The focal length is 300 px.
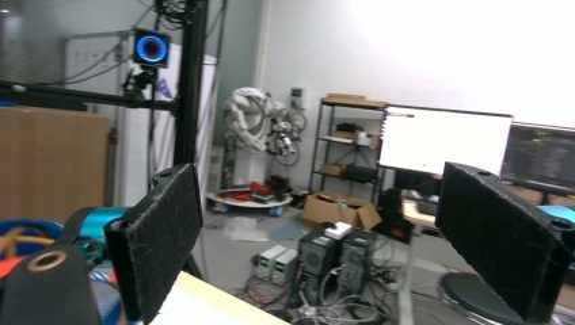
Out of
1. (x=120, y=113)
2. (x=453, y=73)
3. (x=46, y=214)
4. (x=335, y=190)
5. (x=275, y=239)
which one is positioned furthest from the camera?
(x=335, y=190)

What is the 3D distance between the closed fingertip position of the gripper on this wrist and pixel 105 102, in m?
1.24

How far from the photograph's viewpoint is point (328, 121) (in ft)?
11.64

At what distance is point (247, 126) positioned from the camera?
3114mm

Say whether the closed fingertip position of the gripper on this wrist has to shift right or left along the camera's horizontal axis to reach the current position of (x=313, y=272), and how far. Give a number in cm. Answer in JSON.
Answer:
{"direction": "right", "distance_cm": 13.7}

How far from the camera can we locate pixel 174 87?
2023 millimetres

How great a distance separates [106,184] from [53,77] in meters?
0.99

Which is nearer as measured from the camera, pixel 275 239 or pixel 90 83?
pixel 90 83

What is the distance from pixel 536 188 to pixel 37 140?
256.7cm

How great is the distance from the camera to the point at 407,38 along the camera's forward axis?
3027 mm

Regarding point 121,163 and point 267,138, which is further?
point 267,138

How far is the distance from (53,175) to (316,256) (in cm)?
151.0

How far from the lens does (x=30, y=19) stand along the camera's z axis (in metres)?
2.01

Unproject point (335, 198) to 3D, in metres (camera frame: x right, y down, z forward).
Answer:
(0.493, 0.360, 3.009)

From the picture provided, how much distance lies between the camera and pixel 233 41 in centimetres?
364.4

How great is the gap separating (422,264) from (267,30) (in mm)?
3379

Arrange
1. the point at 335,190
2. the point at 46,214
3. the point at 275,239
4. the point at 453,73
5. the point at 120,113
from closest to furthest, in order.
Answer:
the point at 46,214 < the point at 120,113 < the point at 275,239 < the point at 453,73 < the point at 335,190

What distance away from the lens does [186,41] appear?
131.7cm

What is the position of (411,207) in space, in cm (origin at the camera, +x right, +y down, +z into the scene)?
(61.7, 22.3, 145.9)

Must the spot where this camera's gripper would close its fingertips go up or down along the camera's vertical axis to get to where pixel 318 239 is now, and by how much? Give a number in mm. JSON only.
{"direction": "down", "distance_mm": 422}

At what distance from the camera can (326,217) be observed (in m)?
2.72

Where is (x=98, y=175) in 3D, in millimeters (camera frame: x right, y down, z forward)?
(-1169, 76, 1808)

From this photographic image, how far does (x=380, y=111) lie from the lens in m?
3.19

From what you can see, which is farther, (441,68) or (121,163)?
(441,68)

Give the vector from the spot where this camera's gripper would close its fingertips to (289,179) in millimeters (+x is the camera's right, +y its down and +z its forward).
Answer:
(20, 202, 3700)

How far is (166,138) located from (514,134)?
1833mm

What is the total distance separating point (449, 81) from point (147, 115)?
2.68 meters
